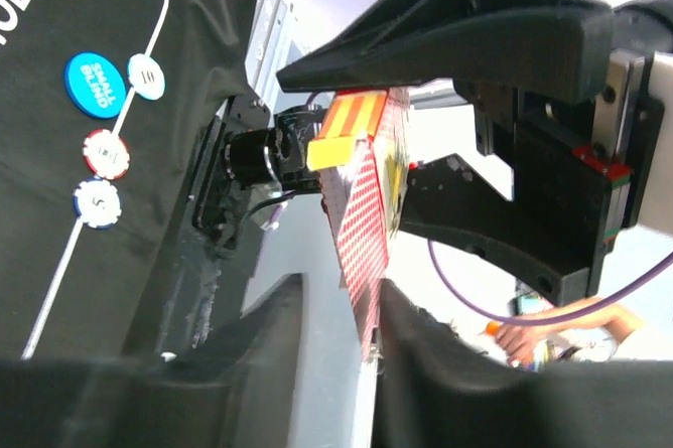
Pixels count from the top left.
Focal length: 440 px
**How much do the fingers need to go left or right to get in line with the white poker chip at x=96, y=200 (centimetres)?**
19.5 cm left

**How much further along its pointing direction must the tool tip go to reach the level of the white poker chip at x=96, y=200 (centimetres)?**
15.6 cm

